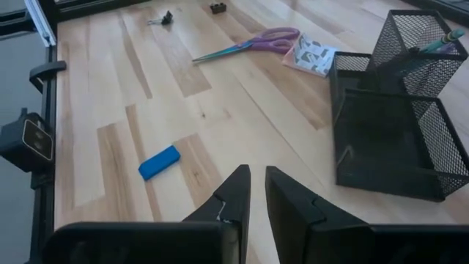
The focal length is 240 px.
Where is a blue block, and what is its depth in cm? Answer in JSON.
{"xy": [155, 164], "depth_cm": 28.3}
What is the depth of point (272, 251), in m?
0.221
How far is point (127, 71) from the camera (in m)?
0.417
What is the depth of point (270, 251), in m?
0.221
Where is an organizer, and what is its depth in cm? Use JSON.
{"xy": [401, 155], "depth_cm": 27.8}
